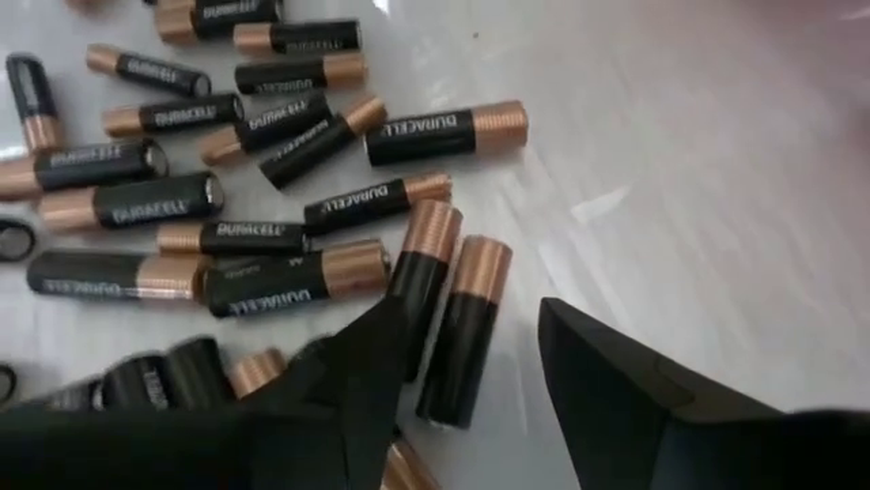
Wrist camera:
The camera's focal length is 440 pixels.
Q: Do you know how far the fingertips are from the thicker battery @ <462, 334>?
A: 0.005 metres
